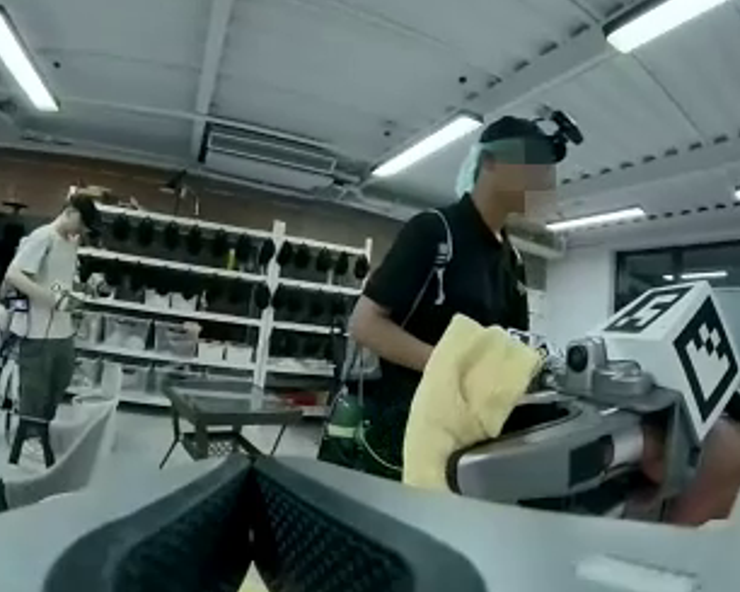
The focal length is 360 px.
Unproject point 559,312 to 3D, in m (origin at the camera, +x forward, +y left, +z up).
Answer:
(5.824, -2.978, -0.270)

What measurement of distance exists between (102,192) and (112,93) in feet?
3.135

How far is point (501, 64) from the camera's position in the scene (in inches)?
92.51

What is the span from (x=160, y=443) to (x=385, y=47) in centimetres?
328.6

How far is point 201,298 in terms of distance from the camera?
10.408 ft

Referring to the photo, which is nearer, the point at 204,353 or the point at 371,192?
the point at 204,353

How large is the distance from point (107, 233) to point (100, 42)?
1.672 metres

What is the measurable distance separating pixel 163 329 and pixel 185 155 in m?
2.013

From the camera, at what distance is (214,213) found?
3.709 m

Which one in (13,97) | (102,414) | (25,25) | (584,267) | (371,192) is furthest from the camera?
(584,267)

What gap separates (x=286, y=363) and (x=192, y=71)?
2.827m

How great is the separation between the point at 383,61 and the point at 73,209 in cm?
230.5

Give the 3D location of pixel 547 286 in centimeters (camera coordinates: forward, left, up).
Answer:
(608.5, -290.0, 13.9)

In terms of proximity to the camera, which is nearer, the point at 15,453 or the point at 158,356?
the point at 15,453

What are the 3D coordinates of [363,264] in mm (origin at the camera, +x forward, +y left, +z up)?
(4012, 59, 339)

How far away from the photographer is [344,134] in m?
3.482

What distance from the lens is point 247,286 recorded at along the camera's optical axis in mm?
3401

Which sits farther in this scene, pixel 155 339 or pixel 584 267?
pixel 584 267

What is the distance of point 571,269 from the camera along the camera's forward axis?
572.6 centimetres

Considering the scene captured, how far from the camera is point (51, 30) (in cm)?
152.2

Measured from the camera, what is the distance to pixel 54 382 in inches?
63.73

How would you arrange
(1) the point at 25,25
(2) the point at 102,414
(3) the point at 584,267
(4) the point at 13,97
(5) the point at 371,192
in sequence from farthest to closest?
(3) the point at 584,267
(5) the point at 371,192
(4) the point at 13,97
(1) the point at 25,25
(2) the point at 102,414

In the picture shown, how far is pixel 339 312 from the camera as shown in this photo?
152.76 inches
